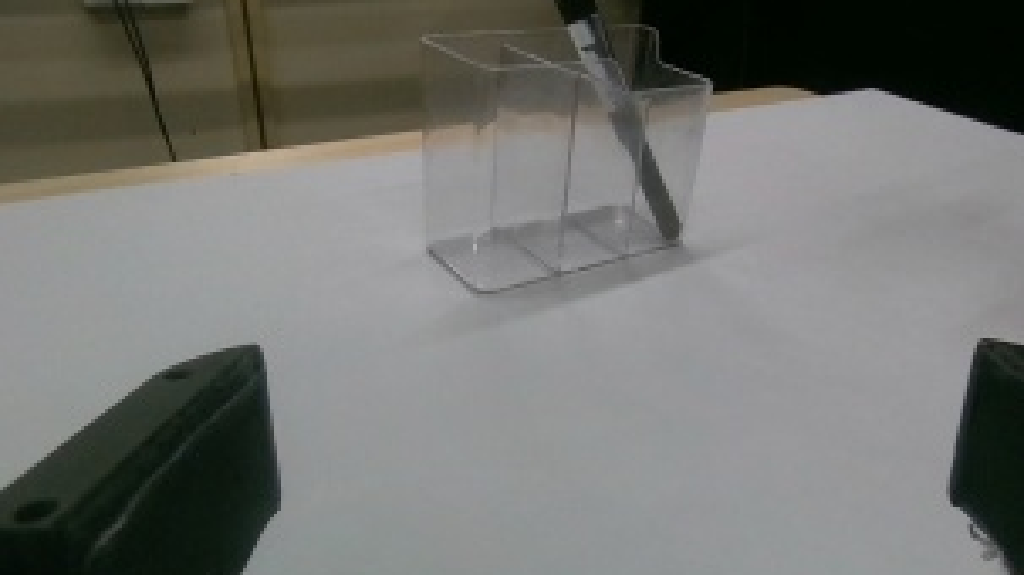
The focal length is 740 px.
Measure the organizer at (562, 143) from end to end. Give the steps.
Real span ≈ 13.1 cm
Edges: (427, 162), (698, 152)
Apparent span = √((698 − 427)² + (162 − 152)²) = 271 px
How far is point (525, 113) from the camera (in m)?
0.294
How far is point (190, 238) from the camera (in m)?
0.358
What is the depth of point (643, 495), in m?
0.233
